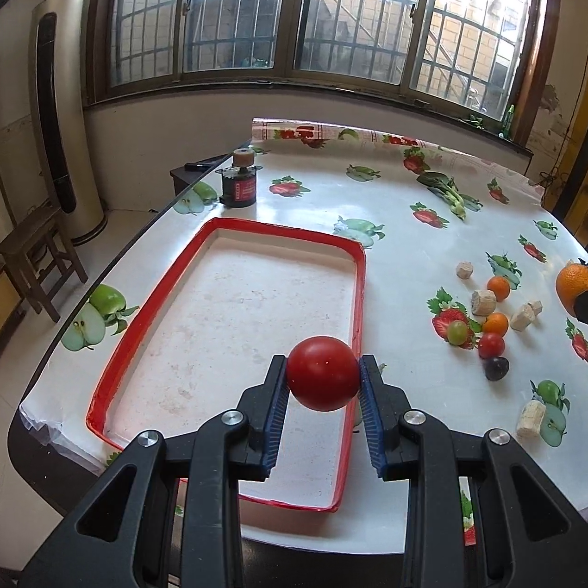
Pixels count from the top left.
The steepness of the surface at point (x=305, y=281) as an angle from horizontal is 1 deg.
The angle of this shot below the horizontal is 47 deg.
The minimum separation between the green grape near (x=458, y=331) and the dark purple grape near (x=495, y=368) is 3 centimeters.
